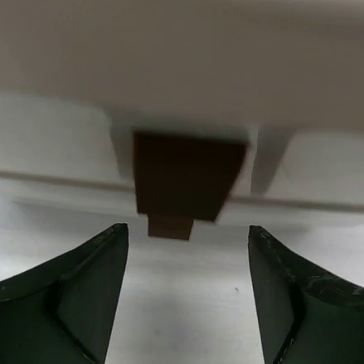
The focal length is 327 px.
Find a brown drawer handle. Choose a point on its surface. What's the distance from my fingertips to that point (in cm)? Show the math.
Where the fingertips would meet: pixel (186, 232), depth ≈ 14.9 cm
Brown drawer handle: pixel (188, 183), depth ≈ 7.1 cm
Ahead = object depth - fingertip depth = 7.1 - 14.9 = -7.8 cm
Right of the fingertips ≈ 0.3 cm
Down from the fingertips ≈ -1.9 cm
Total distance = √(ahead² + right² + down²) = √((-7.8)² + 0.3² + (-1.9)²) = 8.0 cm
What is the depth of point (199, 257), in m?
0.265
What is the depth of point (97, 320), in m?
0.107
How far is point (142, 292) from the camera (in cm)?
25.7
